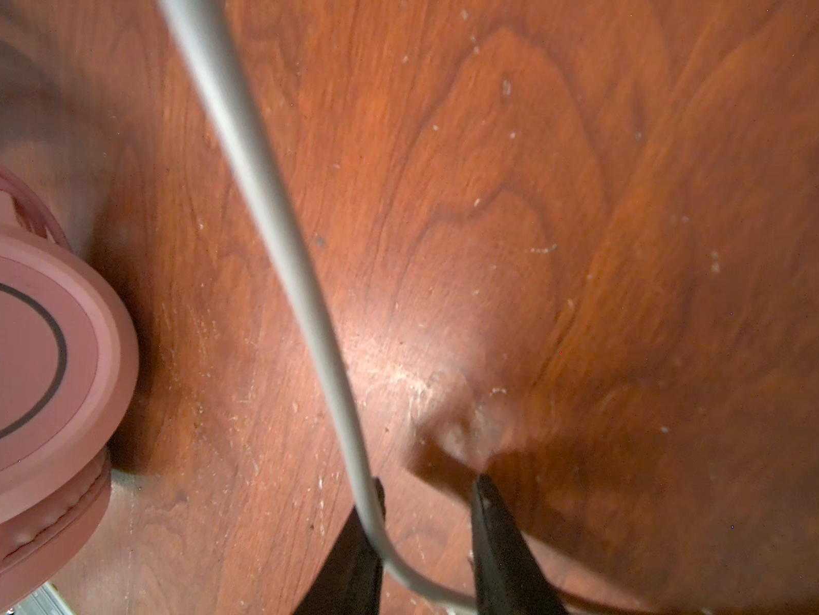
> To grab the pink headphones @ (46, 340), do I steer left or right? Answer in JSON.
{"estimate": "left"}
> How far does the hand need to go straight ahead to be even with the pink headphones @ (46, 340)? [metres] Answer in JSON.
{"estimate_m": 0.042}
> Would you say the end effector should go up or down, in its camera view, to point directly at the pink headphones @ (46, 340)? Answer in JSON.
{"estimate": "up"}
